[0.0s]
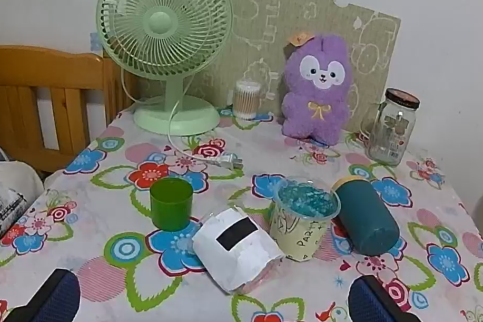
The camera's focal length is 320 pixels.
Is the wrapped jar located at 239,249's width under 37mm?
no
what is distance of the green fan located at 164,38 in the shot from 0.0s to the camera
About 460mm from the camera.
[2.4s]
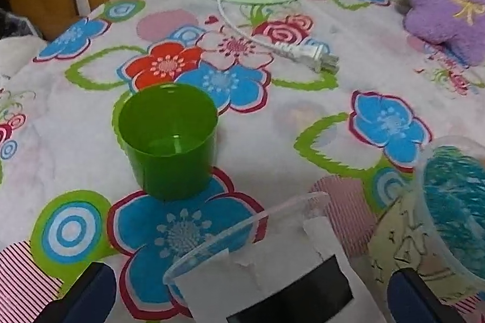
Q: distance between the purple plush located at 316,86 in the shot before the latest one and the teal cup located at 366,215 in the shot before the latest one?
roughly 306mm
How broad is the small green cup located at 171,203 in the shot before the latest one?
I'd put it at 48mm.
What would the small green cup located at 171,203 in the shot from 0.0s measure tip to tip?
close to 69mm
